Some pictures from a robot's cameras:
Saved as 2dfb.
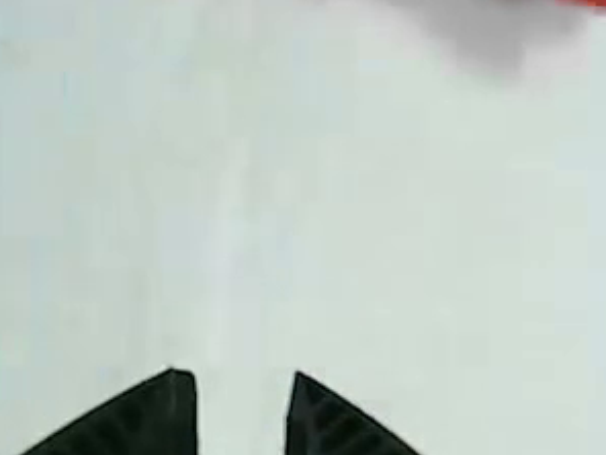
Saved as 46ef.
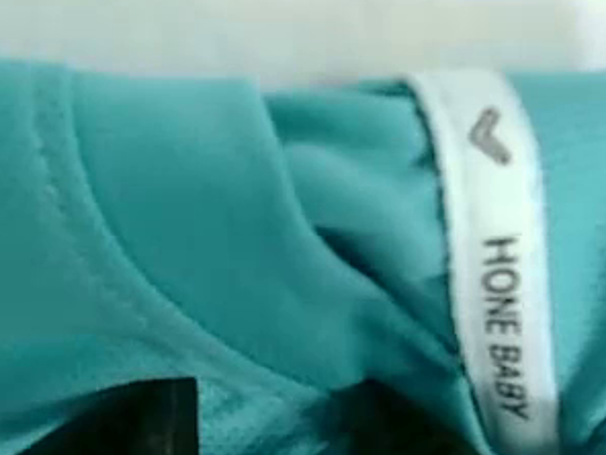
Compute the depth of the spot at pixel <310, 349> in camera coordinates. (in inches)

4.4

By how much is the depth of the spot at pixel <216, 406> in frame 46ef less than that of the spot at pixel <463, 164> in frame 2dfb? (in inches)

5.0

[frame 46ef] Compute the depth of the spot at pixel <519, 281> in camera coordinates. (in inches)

4.1

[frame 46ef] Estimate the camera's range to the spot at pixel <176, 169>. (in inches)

4.0

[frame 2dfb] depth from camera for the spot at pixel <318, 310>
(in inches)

9.0

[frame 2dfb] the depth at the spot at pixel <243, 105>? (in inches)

8.9

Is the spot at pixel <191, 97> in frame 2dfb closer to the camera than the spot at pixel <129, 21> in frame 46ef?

Nope

